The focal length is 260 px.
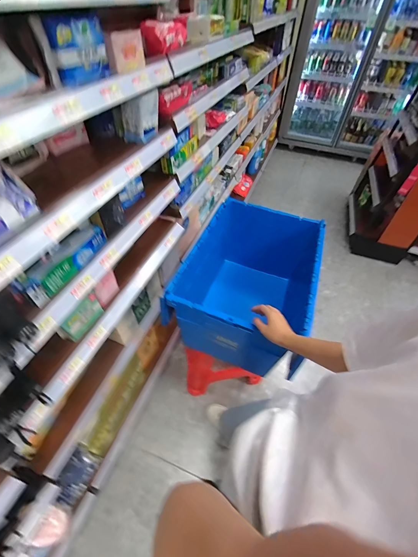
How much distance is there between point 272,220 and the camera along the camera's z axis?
44.33 inches

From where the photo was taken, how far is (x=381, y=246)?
209.0 cm

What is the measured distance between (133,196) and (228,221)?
0.482m

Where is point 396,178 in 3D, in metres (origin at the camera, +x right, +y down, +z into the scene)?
(1.297, -0.693, 1.781)

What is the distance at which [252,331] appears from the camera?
0.722 metres

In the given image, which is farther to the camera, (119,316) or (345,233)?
(345,233)

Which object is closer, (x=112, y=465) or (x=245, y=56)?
(x=112, y=465)

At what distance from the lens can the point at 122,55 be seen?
1.794 ft

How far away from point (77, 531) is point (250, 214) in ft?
4.695

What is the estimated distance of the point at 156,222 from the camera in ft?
3.557

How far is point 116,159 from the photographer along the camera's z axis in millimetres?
816

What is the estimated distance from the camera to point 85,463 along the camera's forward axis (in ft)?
3.319

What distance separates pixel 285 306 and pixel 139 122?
1.018m

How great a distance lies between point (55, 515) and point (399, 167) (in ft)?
8.183

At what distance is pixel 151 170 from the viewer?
3.076 ft

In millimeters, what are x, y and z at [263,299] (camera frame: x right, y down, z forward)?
(274, 104, 1318)

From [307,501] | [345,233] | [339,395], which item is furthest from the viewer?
[345,233]

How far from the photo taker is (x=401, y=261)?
6.984 ft

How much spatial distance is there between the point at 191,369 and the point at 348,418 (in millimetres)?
1187

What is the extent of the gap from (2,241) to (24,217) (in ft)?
0.182

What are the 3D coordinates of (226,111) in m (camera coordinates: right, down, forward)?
(0.093, -0.885, 1.335)

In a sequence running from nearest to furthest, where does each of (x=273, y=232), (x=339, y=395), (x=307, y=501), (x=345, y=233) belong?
(x=307, y=501) < (x=339, y=395) < (x=273, y=232) < (x=345, y=233)

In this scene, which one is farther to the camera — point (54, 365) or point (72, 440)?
point (72, 440)
